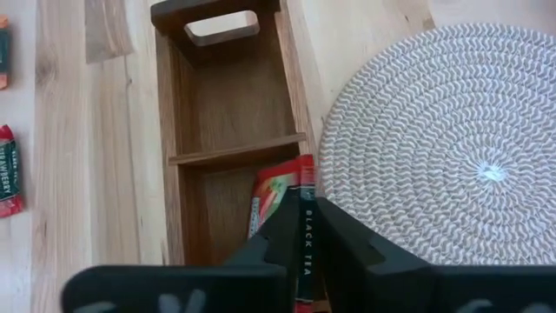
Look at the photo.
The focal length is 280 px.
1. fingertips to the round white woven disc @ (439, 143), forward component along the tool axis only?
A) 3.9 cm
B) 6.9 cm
B
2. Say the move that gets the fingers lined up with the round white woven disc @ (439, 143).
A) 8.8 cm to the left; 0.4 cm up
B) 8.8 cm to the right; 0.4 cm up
B
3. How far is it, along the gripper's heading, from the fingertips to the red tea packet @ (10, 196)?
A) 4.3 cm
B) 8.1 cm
B
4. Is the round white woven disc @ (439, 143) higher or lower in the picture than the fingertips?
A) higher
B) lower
A
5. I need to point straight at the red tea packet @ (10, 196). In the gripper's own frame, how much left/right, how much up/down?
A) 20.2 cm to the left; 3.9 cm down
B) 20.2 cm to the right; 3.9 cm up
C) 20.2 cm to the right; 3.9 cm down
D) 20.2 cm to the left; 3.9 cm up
A
